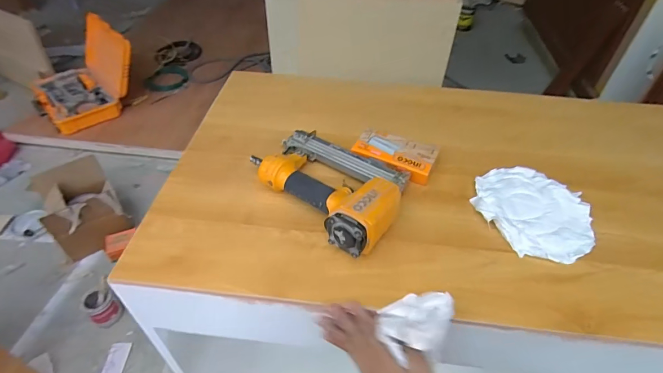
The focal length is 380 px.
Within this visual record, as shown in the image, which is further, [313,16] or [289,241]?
[313,16]

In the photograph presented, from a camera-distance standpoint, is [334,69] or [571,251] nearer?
[571,251]

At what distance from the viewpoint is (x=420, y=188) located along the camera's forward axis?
1.909 feet

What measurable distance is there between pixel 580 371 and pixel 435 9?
1.371 metres

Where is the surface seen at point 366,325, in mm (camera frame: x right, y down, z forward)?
(39, 156, 423)

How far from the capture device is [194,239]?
501 millimetres

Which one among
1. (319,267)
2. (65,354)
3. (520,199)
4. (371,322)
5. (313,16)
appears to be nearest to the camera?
(371,322)

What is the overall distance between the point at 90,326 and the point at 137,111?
1236 mm

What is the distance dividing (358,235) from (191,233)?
0.754ft

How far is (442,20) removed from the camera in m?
1.541

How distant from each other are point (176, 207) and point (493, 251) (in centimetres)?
43.9

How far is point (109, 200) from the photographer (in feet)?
4.896

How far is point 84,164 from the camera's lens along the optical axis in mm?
1614

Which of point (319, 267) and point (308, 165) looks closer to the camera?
point (319, 267)

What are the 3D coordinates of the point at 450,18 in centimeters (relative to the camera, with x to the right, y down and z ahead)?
(47.7, -67.4, 151.5)

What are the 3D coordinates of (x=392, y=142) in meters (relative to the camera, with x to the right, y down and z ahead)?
(0.098, -0.071, 0.609)

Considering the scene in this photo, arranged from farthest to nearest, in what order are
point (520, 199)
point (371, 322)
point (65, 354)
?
1. point (65, 354)
2. point (520, 199)
3. point (371, 322)

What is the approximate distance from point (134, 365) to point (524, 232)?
1.386 metres

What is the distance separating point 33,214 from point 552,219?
2.098 meters

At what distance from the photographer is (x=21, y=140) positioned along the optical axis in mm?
1994

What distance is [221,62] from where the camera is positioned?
8.383 ft

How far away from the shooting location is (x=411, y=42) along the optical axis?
1.645 meters

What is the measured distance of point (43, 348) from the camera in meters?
1.316
